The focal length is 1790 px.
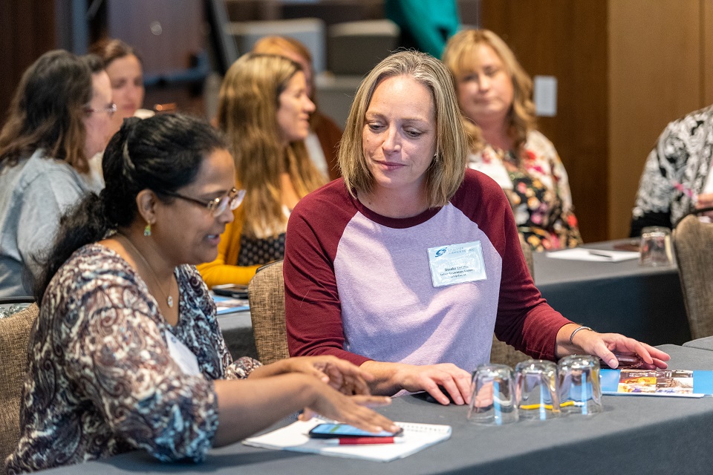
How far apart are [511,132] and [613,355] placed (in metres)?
4.49

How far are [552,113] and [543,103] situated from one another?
0.38 ft

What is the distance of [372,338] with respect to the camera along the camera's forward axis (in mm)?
3978

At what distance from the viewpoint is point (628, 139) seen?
9.58m

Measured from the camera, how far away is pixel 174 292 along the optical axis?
350cm

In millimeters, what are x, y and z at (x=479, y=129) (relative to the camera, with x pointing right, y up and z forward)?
(533, 468, 7739)

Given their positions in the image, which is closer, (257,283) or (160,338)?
(160,338)

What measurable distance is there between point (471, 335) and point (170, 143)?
3.64 feet

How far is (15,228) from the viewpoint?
634 cm

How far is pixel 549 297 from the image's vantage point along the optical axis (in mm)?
5976

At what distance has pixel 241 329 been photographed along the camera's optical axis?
5226 millimetres

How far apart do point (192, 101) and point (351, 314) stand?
795 centimetres

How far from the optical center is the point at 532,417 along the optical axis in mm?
3195

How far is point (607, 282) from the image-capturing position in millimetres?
6237

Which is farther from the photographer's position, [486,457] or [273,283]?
[273,283]

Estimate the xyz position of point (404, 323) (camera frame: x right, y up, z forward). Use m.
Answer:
(0.11, -0.19, 3.97)

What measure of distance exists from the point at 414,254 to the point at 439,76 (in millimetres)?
415

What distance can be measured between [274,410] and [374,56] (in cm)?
1070

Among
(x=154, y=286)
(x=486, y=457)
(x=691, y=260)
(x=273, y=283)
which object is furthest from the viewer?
(x=691, y=260)

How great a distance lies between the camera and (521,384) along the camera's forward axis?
324 centimetres

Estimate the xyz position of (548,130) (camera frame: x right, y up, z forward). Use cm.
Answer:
(110, 62, 1027)

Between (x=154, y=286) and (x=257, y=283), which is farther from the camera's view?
(x=257, y=283)

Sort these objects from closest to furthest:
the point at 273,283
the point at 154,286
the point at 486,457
the point at 486,457
the point at 154,286
the point at 273,283
